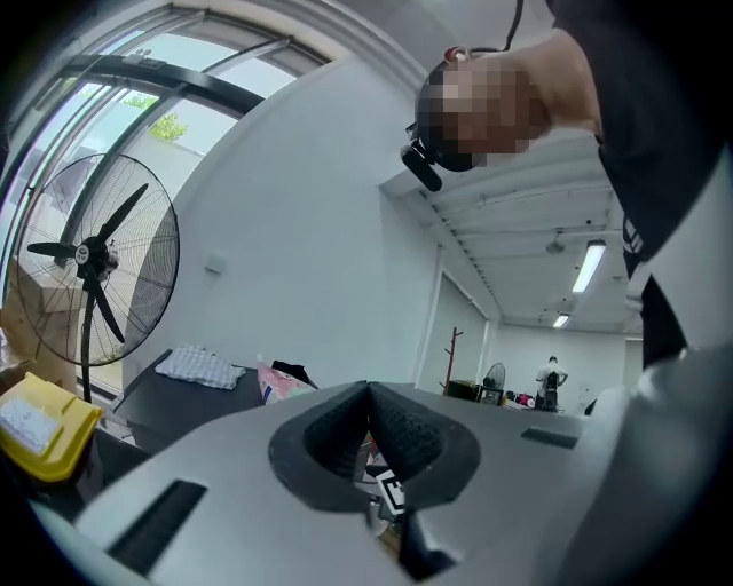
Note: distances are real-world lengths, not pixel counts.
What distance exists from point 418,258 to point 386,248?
0.540 metres

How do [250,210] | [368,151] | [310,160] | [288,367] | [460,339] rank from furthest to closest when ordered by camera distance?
[460,339], [368,151], [310,160], [250,210], [288,367]

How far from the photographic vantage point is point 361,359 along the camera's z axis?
147.3 centimetres

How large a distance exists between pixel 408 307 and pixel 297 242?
51.45 inches

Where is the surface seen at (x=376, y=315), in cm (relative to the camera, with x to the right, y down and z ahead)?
(8.5, 19.7, 156.4)

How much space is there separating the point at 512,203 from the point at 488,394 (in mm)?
2926

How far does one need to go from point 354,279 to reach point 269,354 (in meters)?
0.833

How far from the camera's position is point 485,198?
1556mm

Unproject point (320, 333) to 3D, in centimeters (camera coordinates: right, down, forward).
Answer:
(-34.2, 29.2, 122.1)

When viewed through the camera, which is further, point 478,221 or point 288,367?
point 478,221

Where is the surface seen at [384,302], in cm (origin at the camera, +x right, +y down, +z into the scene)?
(16.4, 8.5, 162.5)

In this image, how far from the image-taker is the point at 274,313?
3.334 feet

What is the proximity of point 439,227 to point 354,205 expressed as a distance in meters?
1.325

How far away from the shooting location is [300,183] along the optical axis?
1078mm

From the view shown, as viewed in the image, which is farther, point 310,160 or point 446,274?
point 446,274

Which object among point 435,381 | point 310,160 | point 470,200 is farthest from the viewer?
point 435,381

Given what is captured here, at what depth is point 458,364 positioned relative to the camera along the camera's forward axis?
3269 millimetres

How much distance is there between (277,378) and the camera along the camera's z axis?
46.0 centimetres

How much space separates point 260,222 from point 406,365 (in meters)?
1.954

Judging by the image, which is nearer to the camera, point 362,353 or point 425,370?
point 362,353

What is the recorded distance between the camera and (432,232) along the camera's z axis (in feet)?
7.064

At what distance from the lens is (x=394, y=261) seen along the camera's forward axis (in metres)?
1.704

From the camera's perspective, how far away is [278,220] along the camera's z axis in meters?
1.010
